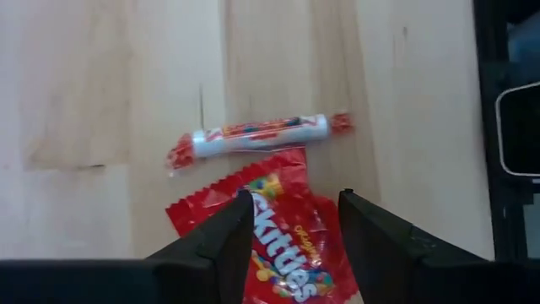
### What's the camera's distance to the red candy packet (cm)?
12.7

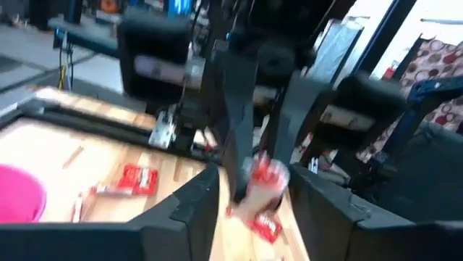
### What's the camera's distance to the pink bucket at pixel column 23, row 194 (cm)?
28.4

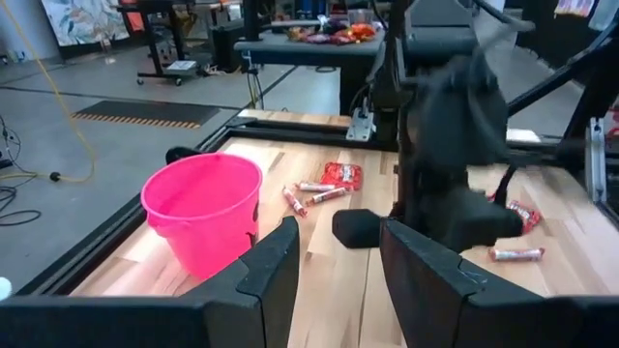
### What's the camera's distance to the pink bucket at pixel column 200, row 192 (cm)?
46.2

